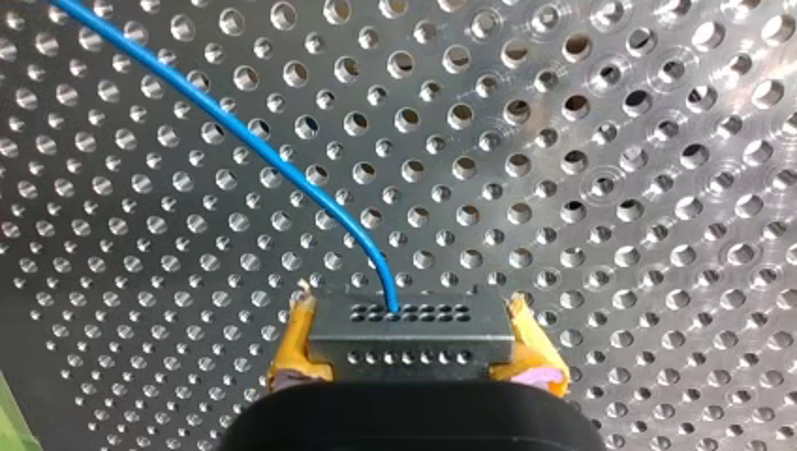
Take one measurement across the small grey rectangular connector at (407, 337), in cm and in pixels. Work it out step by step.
Physical size ≈ 4.0 cm
Opposite edges: (311, 336), (512, 339)
Size in pixels = √((512 − 311)² + (339 − 336)²) = 201 px
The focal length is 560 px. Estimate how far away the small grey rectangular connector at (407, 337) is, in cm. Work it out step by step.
Depth = focal length × physical size / size in pixels = 560 × 4.0 / 201 = 11.1 cm
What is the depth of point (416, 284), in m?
0.246
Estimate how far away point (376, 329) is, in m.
0.115
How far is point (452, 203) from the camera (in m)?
0.225
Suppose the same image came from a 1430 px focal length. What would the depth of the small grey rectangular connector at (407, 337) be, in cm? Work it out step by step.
Depth = focal length × physical size / size in pixels = 1430 × 4.0 / 201 = 28.5 cm
